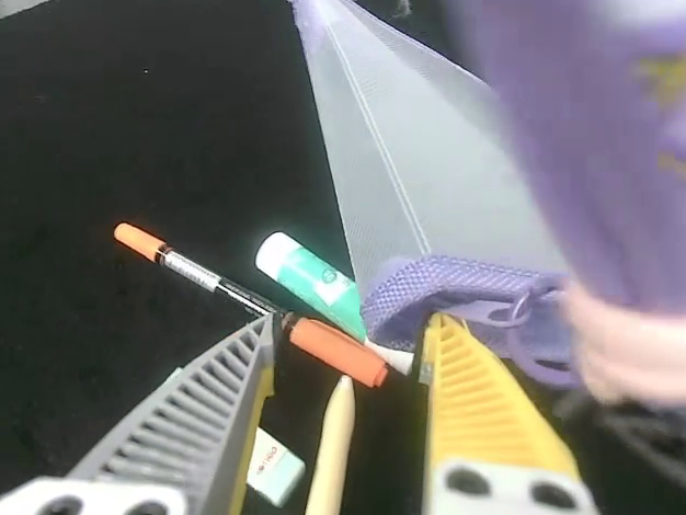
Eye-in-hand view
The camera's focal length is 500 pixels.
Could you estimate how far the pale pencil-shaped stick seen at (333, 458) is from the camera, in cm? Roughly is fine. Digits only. 19
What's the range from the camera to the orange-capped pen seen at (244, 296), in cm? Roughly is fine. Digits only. 23
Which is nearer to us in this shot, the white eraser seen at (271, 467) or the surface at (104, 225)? white eraser seen at (271, 467)
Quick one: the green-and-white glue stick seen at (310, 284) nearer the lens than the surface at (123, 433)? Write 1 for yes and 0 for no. 0
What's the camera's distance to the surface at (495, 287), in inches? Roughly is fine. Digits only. 5
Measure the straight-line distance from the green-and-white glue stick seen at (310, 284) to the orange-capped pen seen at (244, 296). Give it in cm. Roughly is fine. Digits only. 3
